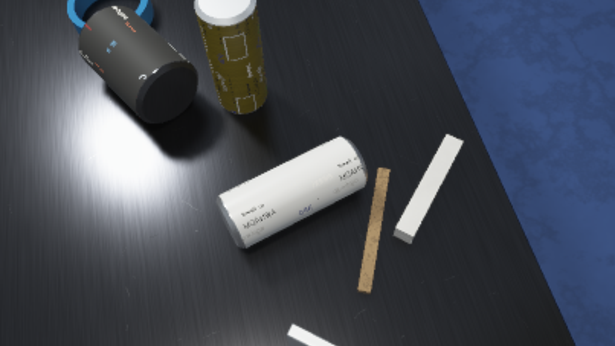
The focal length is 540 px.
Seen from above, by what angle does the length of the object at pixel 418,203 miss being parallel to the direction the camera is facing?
31°.

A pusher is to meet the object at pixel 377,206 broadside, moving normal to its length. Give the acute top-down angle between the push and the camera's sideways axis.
13°.

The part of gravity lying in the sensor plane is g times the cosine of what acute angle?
61°.

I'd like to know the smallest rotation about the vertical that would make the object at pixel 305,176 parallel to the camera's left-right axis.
29°.

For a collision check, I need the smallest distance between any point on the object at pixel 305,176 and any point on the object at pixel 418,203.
43 mm.

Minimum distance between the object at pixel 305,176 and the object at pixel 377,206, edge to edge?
13 mm.

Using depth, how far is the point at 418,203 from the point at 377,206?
38 mm.

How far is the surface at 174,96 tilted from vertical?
0°.

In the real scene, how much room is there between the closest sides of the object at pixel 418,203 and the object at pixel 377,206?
13 mm.

